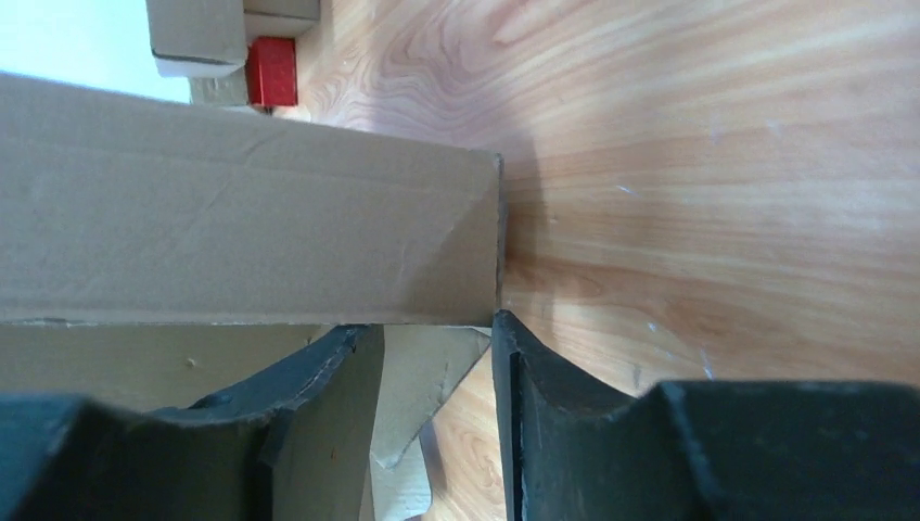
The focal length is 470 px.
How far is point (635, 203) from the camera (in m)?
0.13
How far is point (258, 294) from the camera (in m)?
0.11
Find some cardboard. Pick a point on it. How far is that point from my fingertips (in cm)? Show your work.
Where the fingertips would meet: pixel (436, 314), depth ≈ 14.9 cm
Cardboard: pixel (193, 214), depth ≈ 10.6 cm
Ahead = object depth − fingertip depth = 10.6 − 14.9 = -4.3 cm
Right of the fingertips ≈ -5.4 cm
Down from the fingertips ≈ -2.8 cm
Straight-line distance = √(ahead² + right² + down²) = √((-4.3)² + (-5.4)² + (-2.8)²) = 7.4 cm
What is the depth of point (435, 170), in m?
0.13
